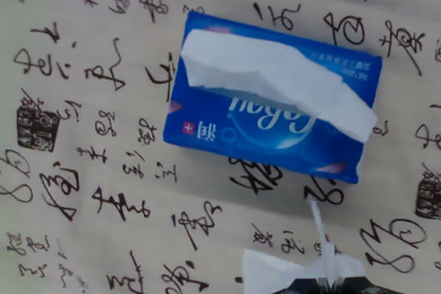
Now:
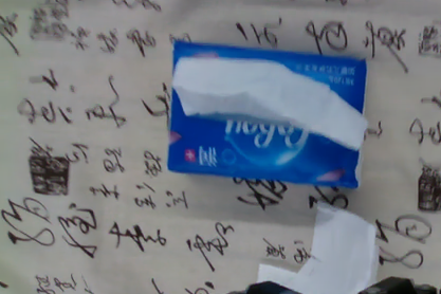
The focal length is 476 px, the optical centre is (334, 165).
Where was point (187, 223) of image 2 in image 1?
[174, 198]
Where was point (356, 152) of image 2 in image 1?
[361, 148]
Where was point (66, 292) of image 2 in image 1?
[37, 253]
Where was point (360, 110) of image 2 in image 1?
[370, 105]
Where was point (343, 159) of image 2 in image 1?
[346, 152]
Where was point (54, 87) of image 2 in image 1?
[55, 40]
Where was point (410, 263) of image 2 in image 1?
[401, 267]
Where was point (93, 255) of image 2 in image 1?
[72, 218]
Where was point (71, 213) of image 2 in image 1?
[54, 171]
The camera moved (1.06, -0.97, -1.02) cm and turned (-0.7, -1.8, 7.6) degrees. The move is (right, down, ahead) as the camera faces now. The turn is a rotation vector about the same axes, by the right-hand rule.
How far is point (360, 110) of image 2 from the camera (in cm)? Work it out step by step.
Same point in image 1: (370, 105)
Lens distortion: small
Corrected for the turn = (370, 105) rotated by (0.7, 1.8, -7.6) degrees = (376, 94)
Parallax in x = 376 - 360 = 16 px
Pixels from centre = 376 - 334 = 42 px
Depth = (focal length × move right - pixels from centre × move ahead) / parallax = (476 × 1.06 - 42 × (-1.02)) / 16 = (504.56 - (-42.84)) / 16 = 547.4 / 16 = 34.2 cm
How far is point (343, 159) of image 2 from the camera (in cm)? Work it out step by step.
Same point in image 1: (346, 152)
Lens distortion: small
Corrected for the turn = (346, 152) rotated by (0.7, 1.8, -7.6) degrees = (359, 144)
Parallax in x = 359 - 343 = 16 px
Pixels from centre = 359 - 334 = 25 px
Depth = (focal length × move right - pixels from centre × move ahead) / parallax = (476 × 1.06 - 25 × (-1.02)) / 16 = (504.56 - (-25.5)) / 16 = 530.06 / 16 = 33.1 cm
